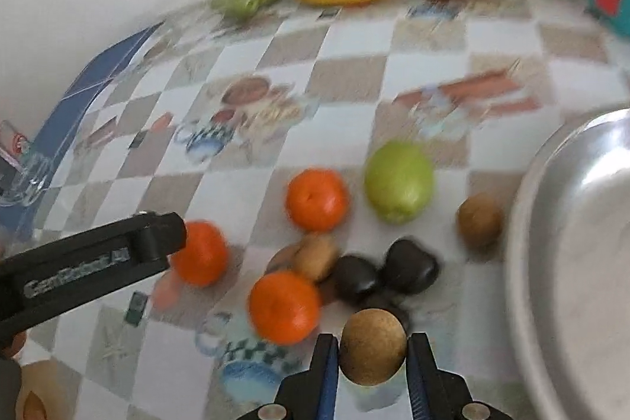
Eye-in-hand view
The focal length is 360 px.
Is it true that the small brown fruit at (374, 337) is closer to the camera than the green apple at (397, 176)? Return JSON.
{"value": "yes"}
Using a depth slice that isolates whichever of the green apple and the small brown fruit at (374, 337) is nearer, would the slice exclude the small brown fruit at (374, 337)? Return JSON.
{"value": "no"}
